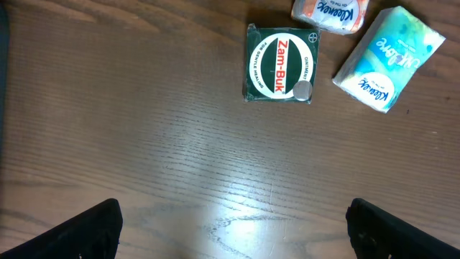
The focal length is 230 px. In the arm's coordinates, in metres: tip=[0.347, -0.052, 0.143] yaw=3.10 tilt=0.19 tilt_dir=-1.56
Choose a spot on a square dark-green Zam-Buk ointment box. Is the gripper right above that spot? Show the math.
Square dark-green Zam-Buk ointment box: at (282, 57)
Where the gripper would land: (232, 124)
Gap right in the picture ≈ 0.042 m
Gap up in the picture ≈ 0.066 m
Picture right, in the arm's axes = (cos(yaw), sin(yaw)) = (cos(3.10), sin(3.10)) = (-0.999, 0.042)
Picture up, in the arm's axes = (-sin(yaw), cos(yaw)) = (-0.042, -0.999)
Move = gap right × picture right + gap up × picture up = 0.042 × (-0.999, 0.042) + 0.066 × (-0.042, -0.999) = (-0.045, -0.064) m
Target = tip + move = (0.347, -0.052) + (-0.045, -0.064) = (0.302, -0.116) m
Length of the move = √((-0.045)² + (-0.064)²) = 0.078 m
Lined up (within 0.02 m)? 0.078 ≥ 0.02, so no
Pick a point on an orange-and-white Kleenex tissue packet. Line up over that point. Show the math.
Orange-and-white Kleenex tissue packet: at (336, 15)
Where the gripper would land: (232, 124)
Gap right in the picture ≈ 0.082 m
Gap up in the picture ≈ 0.098 m
Picture right, in the arm's axes = (cos(yaw), sin(yaw)) = (cos(3.10), sin(3.10)) = (-0.999, 0.042)
Picture up, in the arm's axes = (-sin(yaw), cos(yaw)) = (-0.042, -0.999)
Move = gap right × picture right + gap up × picture up = 0.082 × (-0.999, 0.042) + 0.098 × (-0.042, -0.999) = (-0.086, -0.094) m
Target = tip + move = (0.347, -0.052) + (-0.086, -0.094) = (0.261, -0.146) m
Length of the move = √((-0.086)² + (-0.094)²) = 0.127 m
Lined up before moving (within 0.02 m)? 0.127 ≥ 0.02, so no
